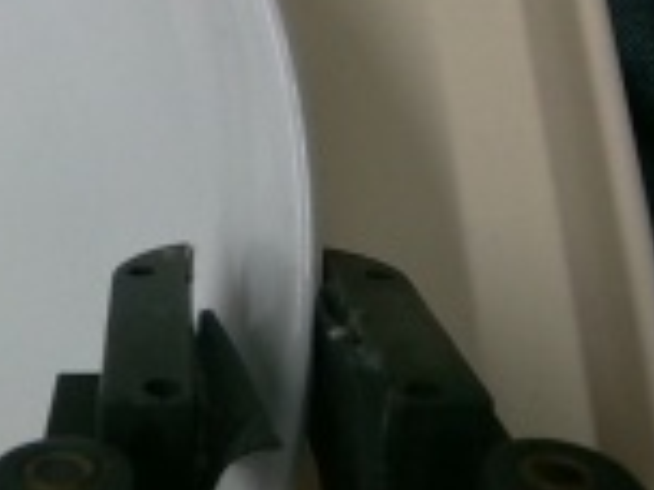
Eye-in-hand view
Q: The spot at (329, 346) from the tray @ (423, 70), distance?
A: They're about 5.8 centimeters apart.
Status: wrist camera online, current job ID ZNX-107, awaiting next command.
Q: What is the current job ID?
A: The current job ID is ZNX-107.
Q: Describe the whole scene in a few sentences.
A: Two dark gripper fingers reach in from the bottom of the view, positioned on either side of the curved rim of a smooth white object. To the right is a beige surface with lighter and darker bands and a raised edge. The picture is rather blurry, and a dark area shows at the far right.
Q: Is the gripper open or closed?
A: Open, with a gap between the fingers.
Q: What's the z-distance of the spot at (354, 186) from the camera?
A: The depth is 13.4 centimeters.
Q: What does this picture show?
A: It shows a close-up of a dark two-fingered gripper straddling the curved edge of a white object beside a beige surface.
